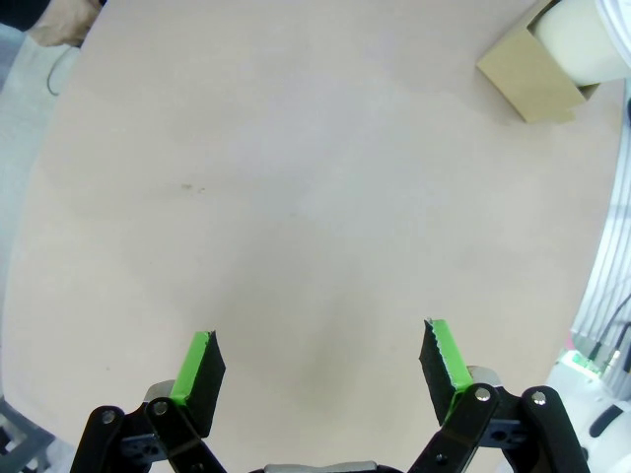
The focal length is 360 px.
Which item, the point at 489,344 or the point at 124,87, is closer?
the point at 124,87

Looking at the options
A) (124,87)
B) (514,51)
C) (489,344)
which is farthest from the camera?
(489,344)

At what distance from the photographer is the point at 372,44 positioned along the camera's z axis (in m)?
0.297

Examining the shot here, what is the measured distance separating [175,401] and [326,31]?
317mm

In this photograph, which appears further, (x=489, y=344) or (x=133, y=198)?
(x=489, y=344)

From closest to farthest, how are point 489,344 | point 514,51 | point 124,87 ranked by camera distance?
point 514,51
point 124,87
point 489,344

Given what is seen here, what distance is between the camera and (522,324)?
1.077 ft

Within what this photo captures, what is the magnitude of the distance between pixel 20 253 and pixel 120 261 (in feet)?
0.431

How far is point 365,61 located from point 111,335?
0.351 meters

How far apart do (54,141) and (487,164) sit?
42.7 cm

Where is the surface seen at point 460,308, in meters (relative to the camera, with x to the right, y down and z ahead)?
(0.140, 0.065, 0.321)

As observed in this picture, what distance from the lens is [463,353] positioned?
321 mm

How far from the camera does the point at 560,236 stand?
0.326 metres

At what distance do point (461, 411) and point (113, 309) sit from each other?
1.023 ft

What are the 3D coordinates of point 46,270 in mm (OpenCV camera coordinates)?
(-269, 29, 287)

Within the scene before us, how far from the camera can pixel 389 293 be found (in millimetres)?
315

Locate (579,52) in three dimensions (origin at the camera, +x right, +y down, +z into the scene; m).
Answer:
(0.208, -0.149, 0.197)

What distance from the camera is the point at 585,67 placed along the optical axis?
20.3cm

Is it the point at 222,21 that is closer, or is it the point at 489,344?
the point at 222,21

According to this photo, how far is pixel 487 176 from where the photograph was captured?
1.031 ft

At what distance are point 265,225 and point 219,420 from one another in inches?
7.70

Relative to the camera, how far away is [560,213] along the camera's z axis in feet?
1.062

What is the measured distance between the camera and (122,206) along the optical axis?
0.290 meters
